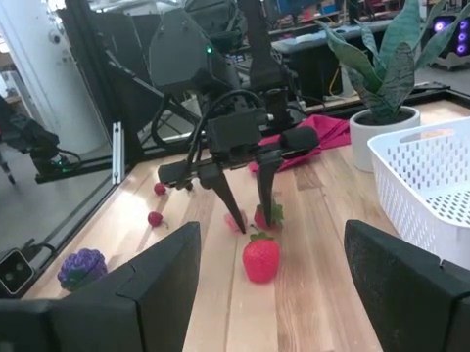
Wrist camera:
Euclidean distance to the strawberry located at (259, 217) from fingertips: 0.300 m.
